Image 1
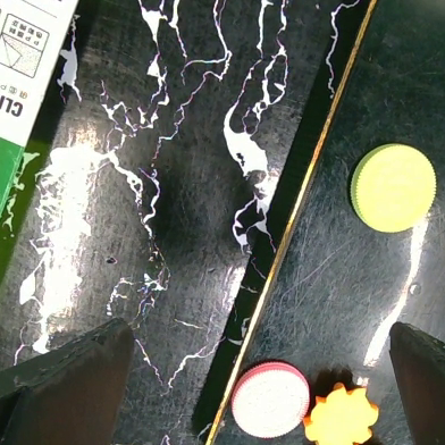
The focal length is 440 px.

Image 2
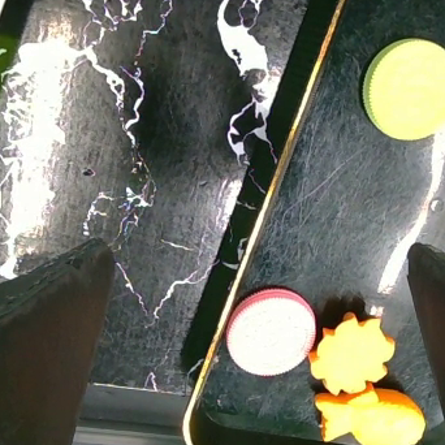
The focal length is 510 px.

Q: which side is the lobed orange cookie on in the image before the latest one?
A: right
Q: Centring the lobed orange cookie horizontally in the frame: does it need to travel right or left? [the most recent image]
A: left
